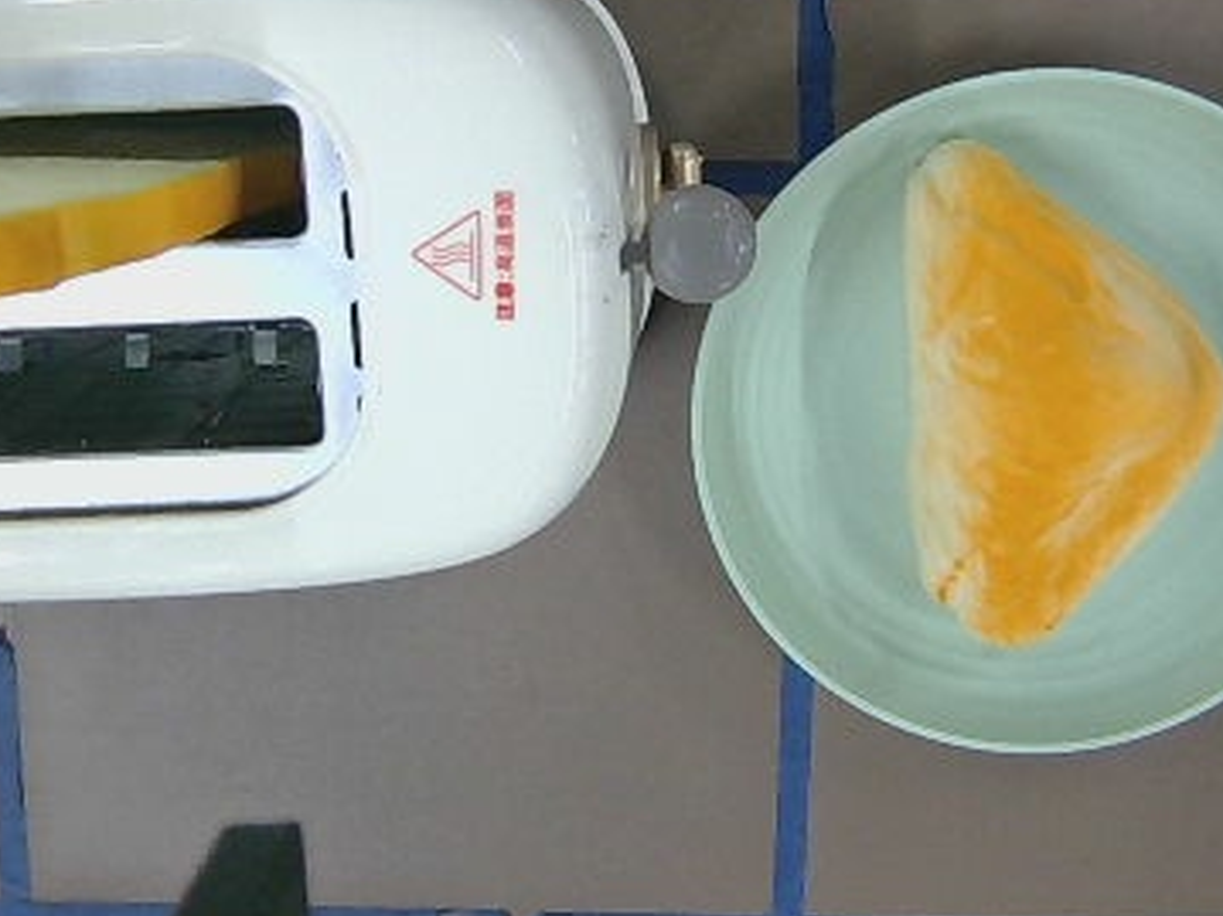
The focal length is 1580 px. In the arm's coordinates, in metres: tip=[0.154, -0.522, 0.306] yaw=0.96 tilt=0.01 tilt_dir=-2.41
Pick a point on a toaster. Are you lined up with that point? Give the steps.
Toaster: pixel (362, 386)
Where the gripper would land: (719, 374)
Error right in the image: about -0.071 m
Error up in the image: about 0.023 m
Image right, in the arm's axes = (cos(yaw), sin(yaw)) = (cos(0.96), sin(0.96)) = (0.574, 0.819)
Image up, in the arm's axes = (-sin(yaw), cos(yaw)) = (-0.819, 0.574)
Move = error right * image right + error up * image up = -0.071 * (0.574, 0.819) + 0.023 * (-0.819, 0.574) = (-0.060, -0.045) m
Target = tip + move = (0.154, -0.522) + (-0.060, -0.045) = (0.094, -0.567) m
Distance to move = sqrt((-0.060)^2 + (-0.045)^2) = 0.075 m
Lined up (within 0.02 m)? 0.075 >= 0.02, so no
